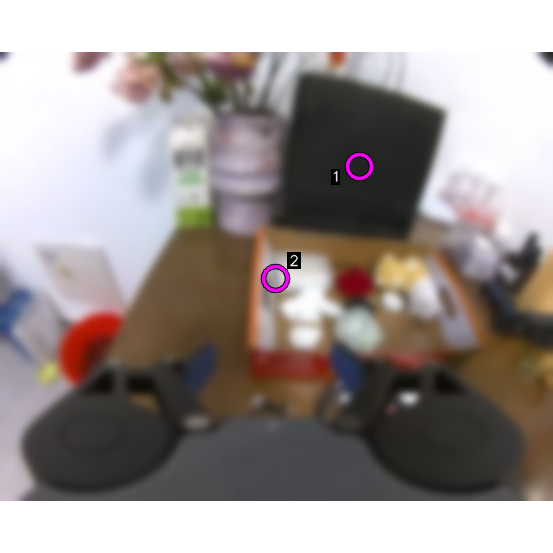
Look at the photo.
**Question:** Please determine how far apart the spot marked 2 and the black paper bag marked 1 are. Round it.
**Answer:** 24 centimeters

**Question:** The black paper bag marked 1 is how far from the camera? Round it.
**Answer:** 39 centimeters

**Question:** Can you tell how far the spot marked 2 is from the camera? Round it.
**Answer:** 40 centimeters

